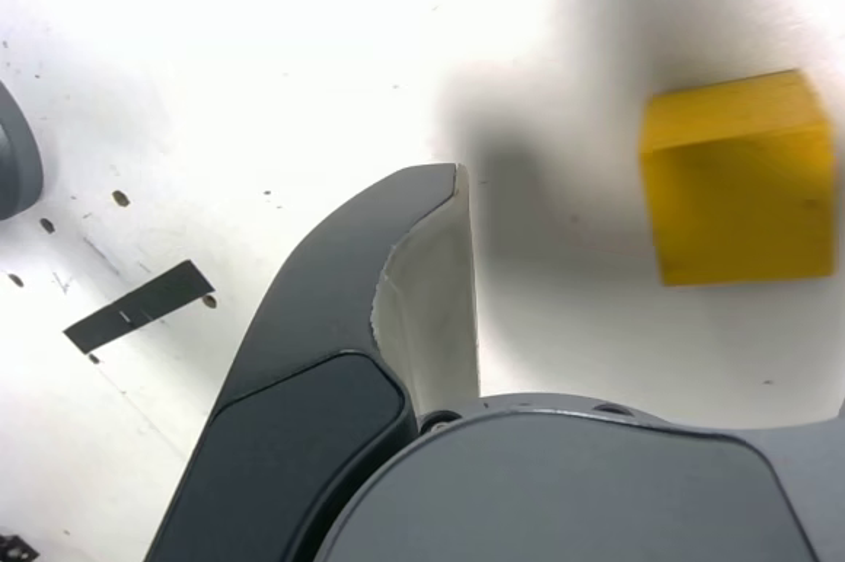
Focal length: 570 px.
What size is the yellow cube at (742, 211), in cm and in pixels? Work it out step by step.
Physical size ≈ 5.4 cm
Endpoints: (730, 82), (749, 282)
Size in pixels = √((749 − 730)² + (282 − 82)²) = 201 px
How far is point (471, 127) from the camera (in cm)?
19.1
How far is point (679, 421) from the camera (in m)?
0.226
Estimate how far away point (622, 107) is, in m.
0.171
